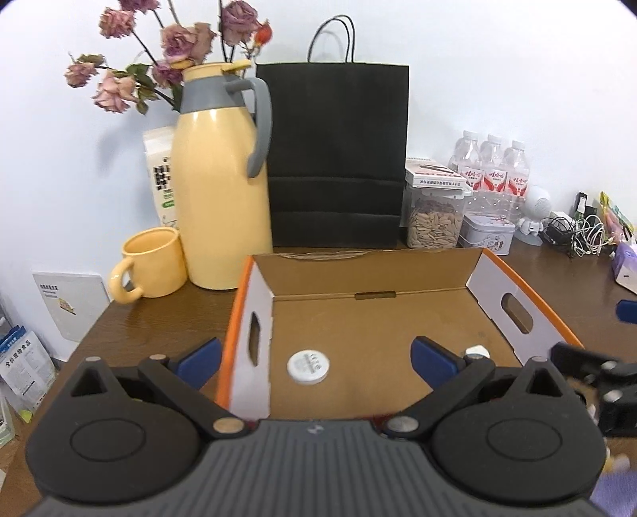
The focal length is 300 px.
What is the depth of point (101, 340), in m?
0.313
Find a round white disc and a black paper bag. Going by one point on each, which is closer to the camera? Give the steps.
Round white disc: at (309, 366), depth ≈ 28.7 cm
Black paper bag: at (337, 159), depth ≈ 47.5 cm
Depths: 28.7 < 47.5
Closer to the camera: round white disc
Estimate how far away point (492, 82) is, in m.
0.468
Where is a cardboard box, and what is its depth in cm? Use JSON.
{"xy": [370, 263], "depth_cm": 38.0}
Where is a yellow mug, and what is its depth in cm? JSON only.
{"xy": [149, 265], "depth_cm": 37.4}
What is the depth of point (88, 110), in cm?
50.2
